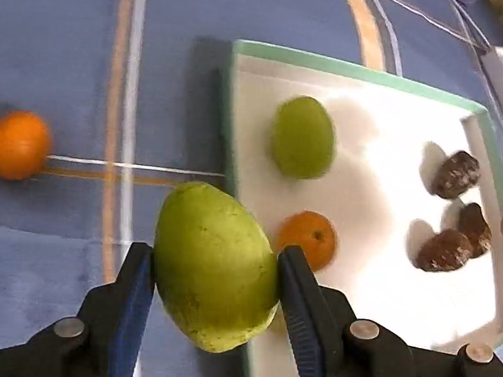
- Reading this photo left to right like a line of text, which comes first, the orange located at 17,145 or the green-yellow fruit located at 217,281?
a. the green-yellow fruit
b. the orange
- b
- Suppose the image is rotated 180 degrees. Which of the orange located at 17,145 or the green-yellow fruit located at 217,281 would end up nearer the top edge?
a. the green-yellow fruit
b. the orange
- a
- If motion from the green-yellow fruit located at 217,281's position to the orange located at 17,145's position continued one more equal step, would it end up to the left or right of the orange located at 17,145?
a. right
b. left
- b
